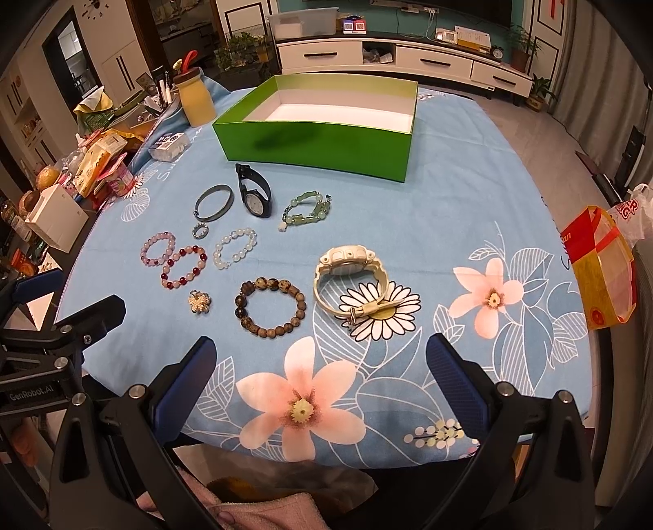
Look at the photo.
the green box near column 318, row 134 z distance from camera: 27 cm
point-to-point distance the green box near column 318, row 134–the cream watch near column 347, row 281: 18 cm
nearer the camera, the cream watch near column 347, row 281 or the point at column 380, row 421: the point at column 380, row 421
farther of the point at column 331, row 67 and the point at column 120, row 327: the point at column 331, row 67
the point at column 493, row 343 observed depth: 19 cm
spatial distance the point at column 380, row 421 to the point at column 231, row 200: 30 cm
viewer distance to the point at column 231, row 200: 30 cm
